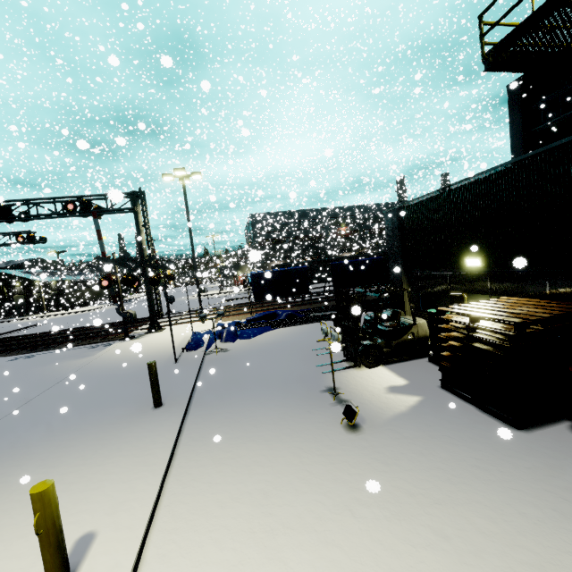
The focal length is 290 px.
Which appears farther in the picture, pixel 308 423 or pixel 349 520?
pixel 308 423

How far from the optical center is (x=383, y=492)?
4031mm

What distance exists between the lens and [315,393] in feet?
24.1

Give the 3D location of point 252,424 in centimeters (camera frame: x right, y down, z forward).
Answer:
(-73, 302, 625)

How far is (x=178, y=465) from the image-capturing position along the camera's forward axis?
516 cm

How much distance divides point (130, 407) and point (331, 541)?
6156 millimetres

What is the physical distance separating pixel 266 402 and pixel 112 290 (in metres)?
13.7

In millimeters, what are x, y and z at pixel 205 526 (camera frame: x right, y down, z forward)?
(-1077, 3208, 3809)

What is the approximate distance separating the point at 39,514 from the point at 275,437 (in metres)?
3.61

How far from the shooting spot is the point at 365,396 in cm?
688

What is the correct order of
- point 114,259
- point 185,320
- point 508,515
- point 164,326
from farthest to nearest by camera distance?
1. point 185,320
2. point 164,326
3. point 114,259
4. point 508,515

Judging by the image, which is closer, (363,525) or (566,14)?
(363,525)

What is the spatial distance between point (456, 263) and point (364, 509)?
7.52m

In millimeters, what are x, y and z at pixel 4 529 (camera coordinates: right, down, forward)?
(-3923, 3388, 3979)

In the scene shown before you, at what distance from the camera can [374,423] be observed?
5730 mm

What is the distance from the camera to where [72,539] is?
369cm

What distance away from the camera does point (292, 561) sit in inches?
127

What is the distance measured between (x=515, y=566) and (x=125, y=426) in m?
6.97

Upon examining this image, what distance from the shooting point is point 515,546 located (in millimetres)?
3121

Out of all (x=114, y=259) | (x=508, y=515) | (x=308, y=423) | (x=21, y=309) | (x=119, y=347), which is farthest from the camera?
(x=21, y=309)

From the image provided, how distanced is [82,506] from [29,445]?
125 inches

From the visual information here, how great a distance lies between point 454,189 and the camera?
853 cm

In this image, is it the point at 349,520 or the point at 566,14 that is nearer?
the point at 349,520
